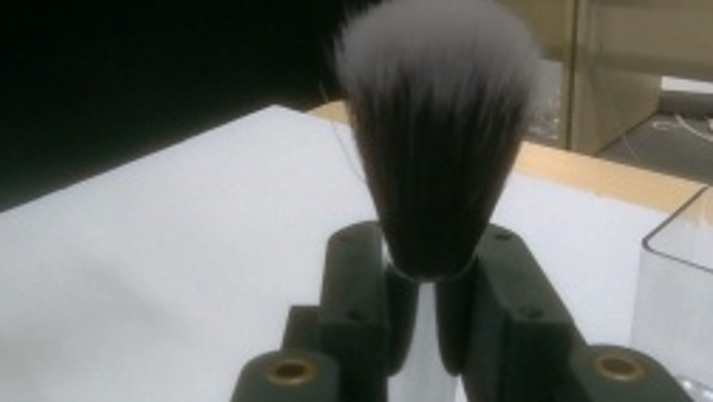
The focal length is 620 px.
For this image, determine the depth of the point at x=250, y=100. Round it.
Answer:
About 134cm.
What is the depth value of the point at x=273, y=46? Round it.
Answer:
Around 137cm.
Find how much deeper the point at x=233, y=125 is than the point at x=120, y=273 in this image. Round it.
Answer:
That's about 22cm.
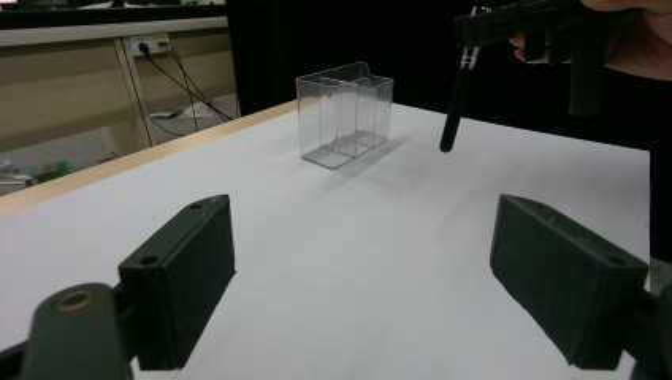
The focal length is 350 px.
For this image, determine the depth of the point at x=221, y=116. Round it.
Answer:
About 183cm.
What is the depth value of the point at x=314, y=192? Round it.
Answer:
Around 37cm.
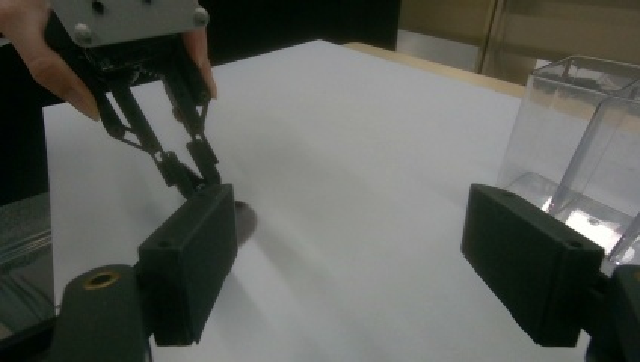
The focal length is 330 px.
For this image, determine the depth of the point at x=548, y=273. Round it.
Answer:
About 7cm.
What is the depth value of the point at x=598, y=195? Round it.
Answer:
Around 20cm.
